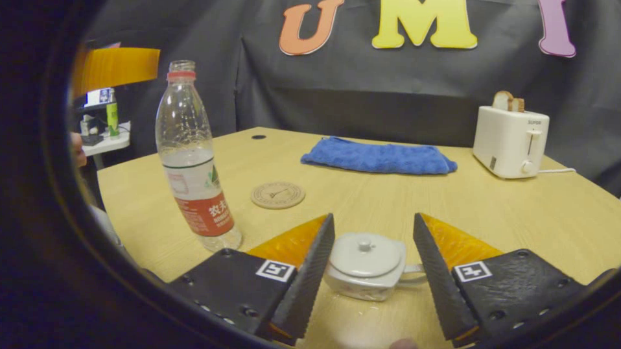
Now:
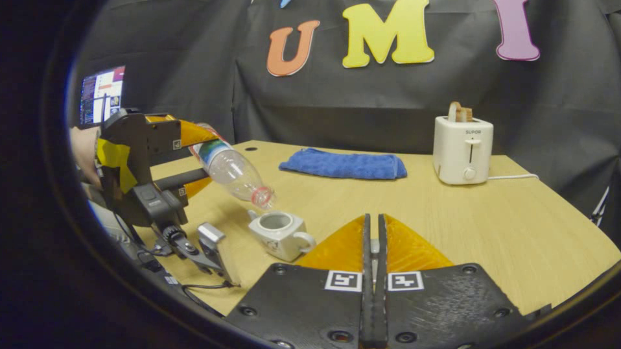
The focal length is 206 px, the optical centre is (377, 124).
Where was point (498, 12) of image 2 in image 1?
[540, 6]
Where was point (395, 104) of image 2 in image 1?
[433, 90]
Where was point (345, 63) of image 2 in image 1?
[375, 43]
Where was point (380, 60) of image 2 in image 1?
[417, 42]
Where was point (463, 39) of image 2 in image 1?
[506, 28]
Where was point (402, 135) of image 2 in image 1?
[434, 126]
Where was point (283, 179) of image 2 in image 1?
[311, 175]
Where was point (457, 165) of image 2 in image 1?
[516, 158]
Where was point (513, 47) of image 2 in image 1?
[553, 42]
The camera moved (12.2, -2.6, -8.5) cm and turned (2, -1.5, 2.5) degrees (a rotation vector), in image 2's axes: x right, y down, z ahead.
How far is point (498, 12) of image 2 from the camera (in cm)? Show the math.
Match in image 1: (540, 6)
Lens distortion: too large to triangulate
Estimated depth: about 47.4 cm
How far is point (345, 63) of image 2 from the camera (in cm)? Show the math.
Match in image 1: (375, 43)
Lens distortion: too large to triangulate
Estimated depth: about 76.3 cm
